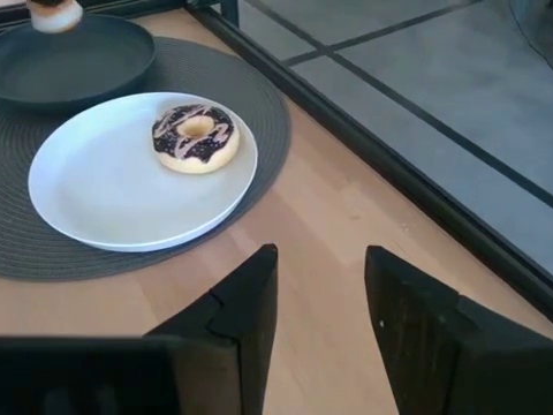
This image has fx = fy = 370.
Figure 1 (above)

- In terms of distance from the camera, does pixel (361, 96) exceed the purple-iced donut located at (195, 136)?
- Yes.
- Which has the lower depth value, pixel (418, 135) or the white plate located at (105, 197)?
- The white plate located at (105, 197).
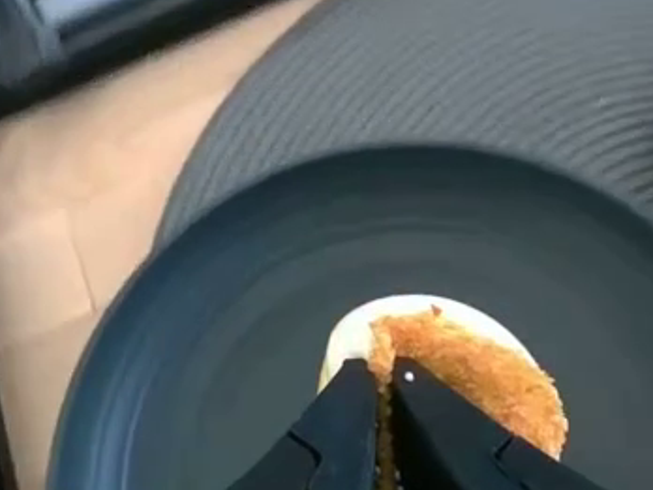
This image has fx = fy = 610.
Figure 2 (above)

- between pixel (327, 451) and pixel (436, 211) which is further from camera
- Pixel (436, 211).
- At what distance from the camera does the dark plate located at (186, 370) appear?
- 17.8 centimeters.
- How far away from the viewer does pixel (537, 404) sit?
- 10.5 centimeters.
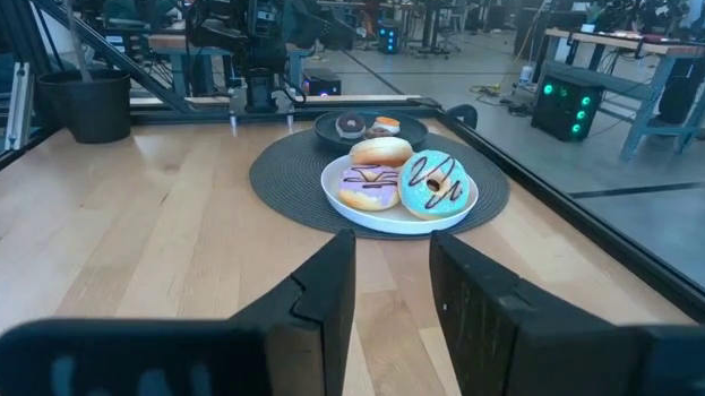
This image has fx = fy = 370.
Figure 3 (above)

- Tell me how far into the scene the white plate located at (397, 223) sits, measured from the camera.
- 38.5 centimeters.
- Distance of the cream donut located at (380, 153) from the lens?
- 47.1 centimeters.
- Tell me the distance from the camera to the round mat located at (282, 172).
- 51.8 centimeters.
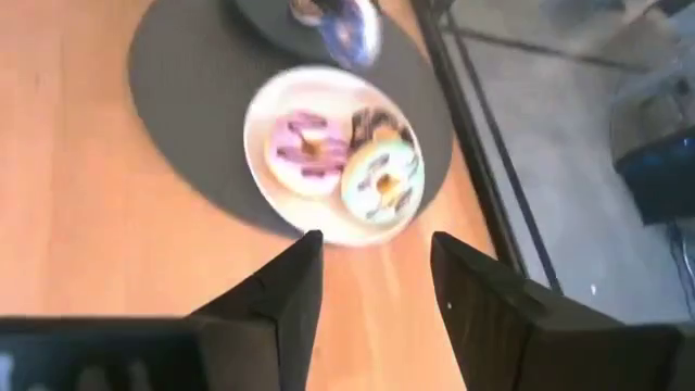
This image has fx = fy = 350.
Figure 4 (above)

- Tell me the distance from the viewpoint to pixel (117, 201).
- 27.6 centimeters.
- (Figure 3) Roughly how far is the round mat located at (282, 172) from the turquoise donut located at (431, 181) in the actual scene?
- 21.6 centimeters.
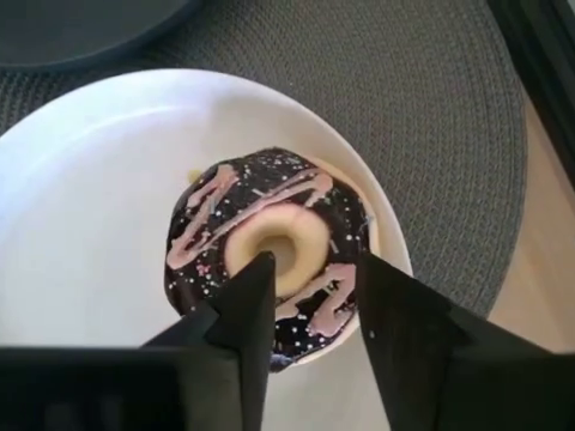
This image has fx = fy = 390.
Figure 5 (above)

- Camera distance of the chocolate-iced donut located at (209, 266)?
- 13.7 centimeters.
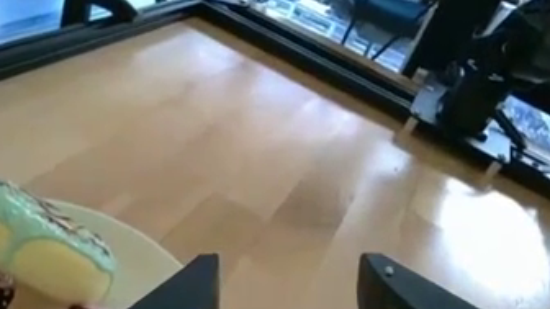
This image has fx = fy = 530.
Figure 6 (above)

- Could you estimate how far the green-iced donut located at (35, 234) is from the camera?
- 21.0 centimeters.
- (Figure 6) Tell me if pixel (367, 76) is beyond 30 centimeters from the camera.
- Yes.
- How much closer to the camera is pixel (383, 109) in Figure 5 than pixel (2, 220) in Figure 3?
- 21.8 centimeters.
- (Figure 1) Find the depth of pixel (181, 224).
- 30.9 centimeters.
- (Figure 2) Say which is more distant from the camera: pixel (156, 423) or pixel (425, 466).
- Pixel (156, 423).
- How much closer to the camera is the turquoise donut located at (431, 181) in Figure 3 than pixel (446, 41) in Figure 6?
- 48.9 centimeters.
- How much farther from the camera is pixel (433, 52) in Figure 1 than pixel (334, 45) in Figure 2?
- 213.3 centimeters.
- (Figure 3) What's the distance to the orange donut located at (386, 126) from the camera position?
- 63.7 centimeters.
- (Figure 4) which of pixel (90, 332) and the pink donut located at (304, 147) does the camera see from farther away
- The pink donut located at (304, 147).
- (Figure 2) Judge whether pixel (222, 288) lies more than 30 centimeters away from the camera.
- No.
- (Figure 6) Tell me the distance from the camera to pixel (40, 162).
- 35.0 centimeters.
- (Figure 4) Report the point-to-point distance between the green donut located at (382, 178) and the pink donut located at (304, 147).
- 7.8 centimeters.
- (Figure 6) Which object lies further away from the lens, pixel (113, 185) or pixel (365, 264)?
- Pixel (113, 185).
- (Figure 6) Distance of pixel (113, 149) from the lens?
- 39.4 centimeters.
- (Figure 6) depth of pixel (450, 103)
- 63.8 centimeters.
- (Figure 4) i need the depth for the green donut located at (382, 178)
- 32.8 centimeters.
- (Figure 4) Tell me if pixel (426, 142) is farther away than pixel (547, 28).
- No.
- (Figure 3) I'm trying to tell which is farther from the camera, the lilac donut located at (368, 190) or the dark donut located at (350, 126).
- The dark donut.
